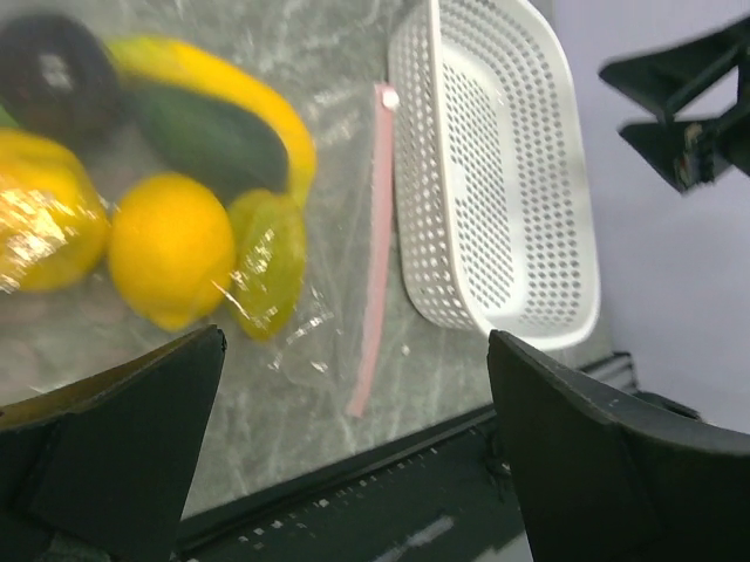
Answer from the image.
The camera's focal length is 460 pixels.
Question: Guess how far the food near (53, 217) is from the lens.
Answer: 17.9 cm

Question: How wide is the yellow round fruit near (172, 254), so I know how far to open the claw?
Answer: 6.8 cm

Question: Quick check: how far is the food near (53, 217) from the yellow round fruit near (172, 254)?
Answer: 5.7 cm

